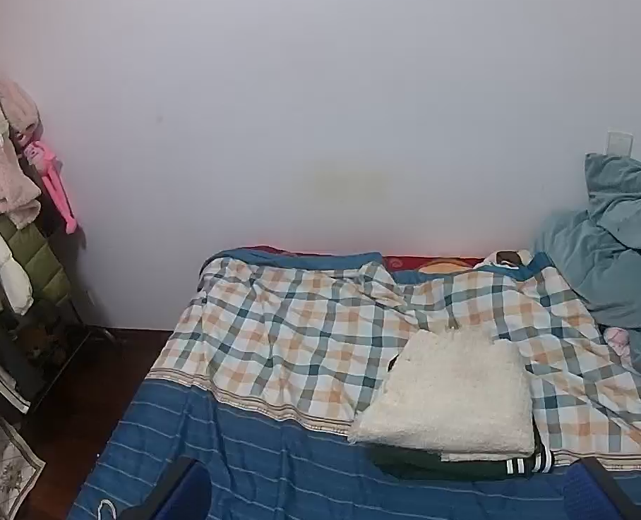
the point at [378, 224] depth: 1.31 m.
estimated 3D distance, the point at [393, 264] to the point at [292, 240]: 0.34 m.
the point at [393, 264] or the point at [491, 329] in front: The point at [491, 329].
estimated 3D distance, the point at [378, 224] to the point at [145, 99]: 0.88 m.
depth order the point at [94, 422] vs the point at [309, 133] - farther: The point at [94, 422].
the point at [292, 240] distance from viewpoint: 1.43 m.
